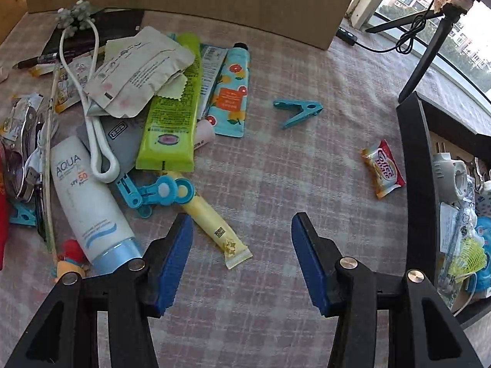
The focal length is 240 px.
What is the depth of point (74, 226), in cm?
13.5
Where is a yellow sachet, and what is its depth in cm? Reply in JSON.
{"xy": [217, 227], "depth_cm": 17.2}
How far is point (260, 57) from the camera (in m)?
0.262
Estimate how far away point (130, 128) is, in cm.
17.9
